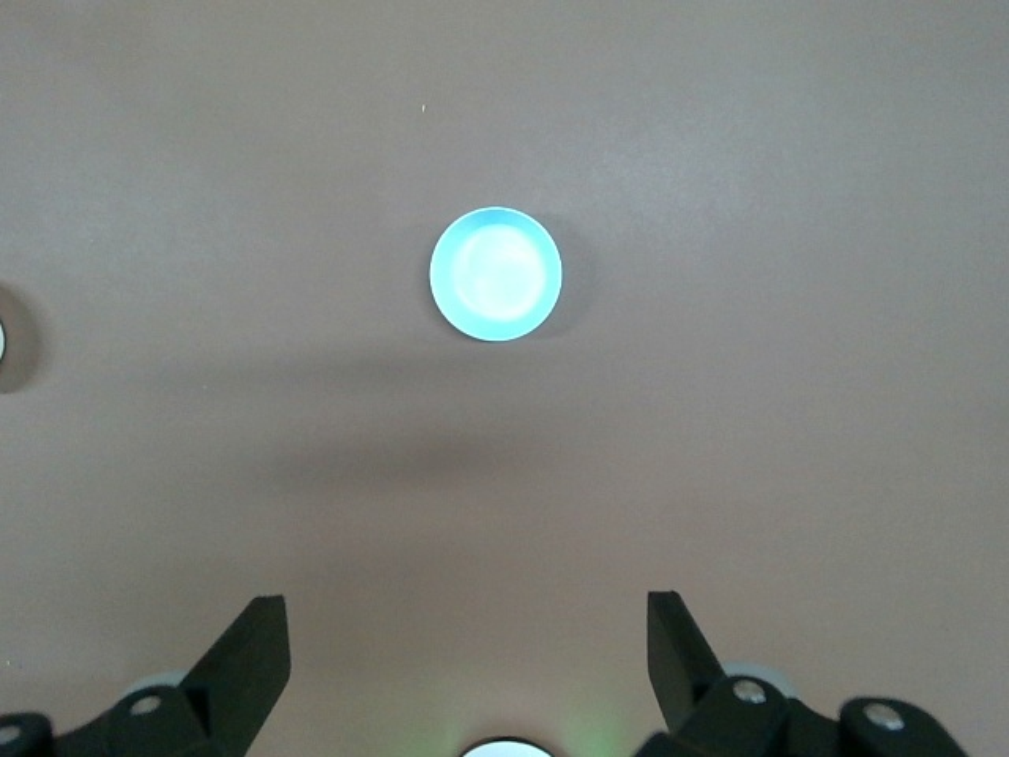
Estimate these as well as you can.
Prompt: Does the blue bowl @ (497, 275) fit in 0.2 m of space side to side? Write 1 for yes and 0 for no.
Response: 1

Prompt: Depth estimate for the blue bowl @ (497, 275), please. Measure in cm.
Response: Somewhere near 58.6 cm.

